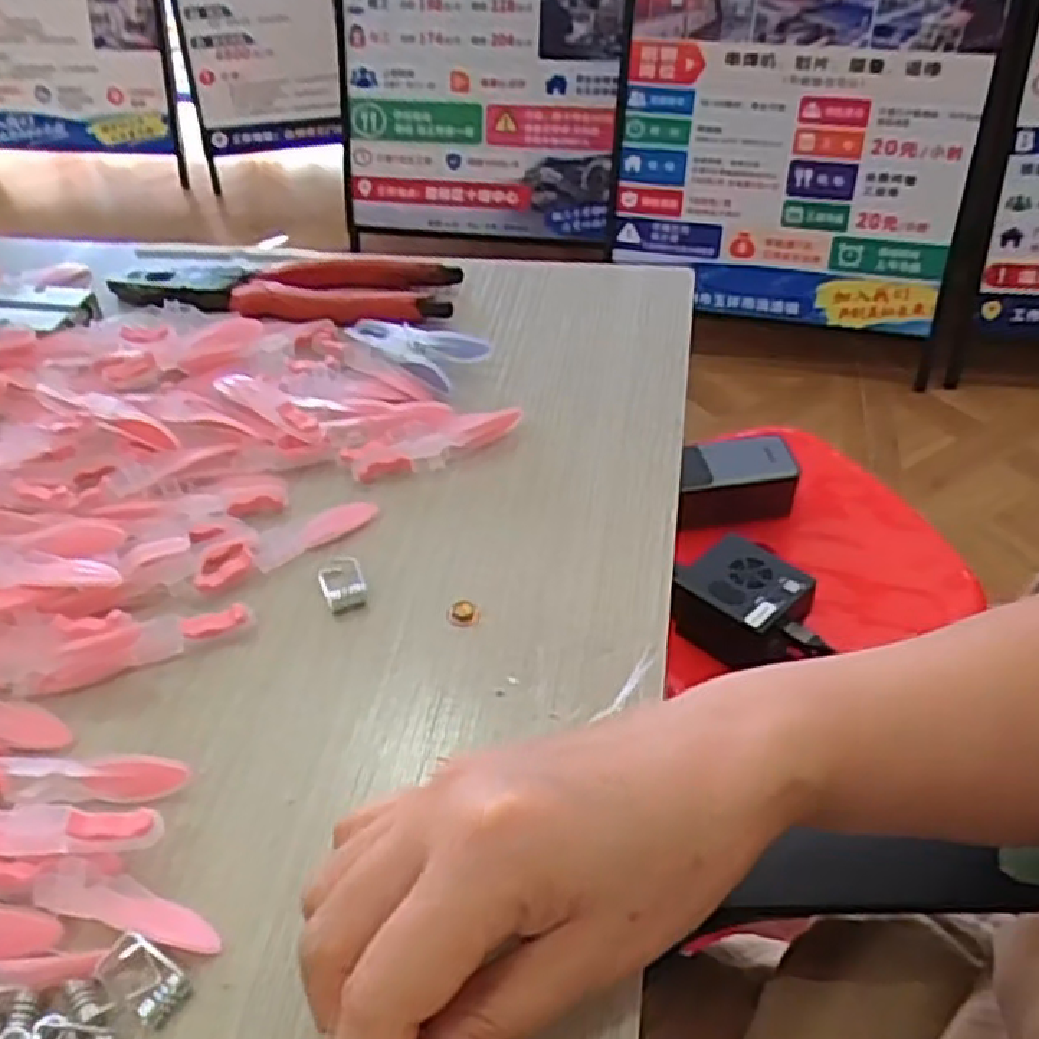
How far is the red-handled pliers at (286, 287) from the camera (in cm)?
49.7
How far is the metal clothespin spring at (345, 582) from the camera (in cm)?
35.2
